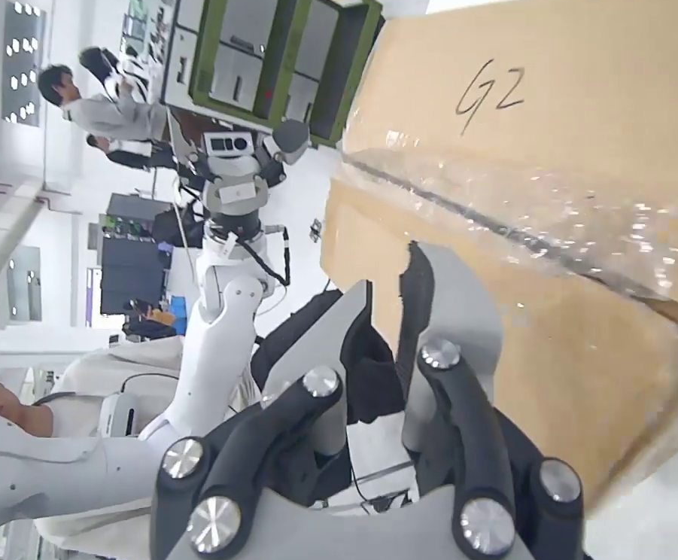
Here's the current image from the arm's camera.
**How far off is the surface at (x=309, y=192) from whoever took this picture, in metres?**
2.281 metres

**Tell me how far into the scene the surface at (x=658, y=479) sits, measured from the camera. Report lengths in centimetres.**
24.6 centimetres

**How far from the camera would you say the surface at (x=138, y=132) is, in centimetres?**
246.5 centimetres

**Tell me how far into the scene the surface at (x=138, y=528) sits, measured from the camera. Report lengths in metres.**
0.699 metres

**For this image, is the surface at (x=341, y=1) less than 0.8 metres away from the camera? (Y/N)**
N

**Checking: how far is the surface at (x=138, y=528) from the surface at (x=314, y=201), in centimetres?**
180.6 centimetres

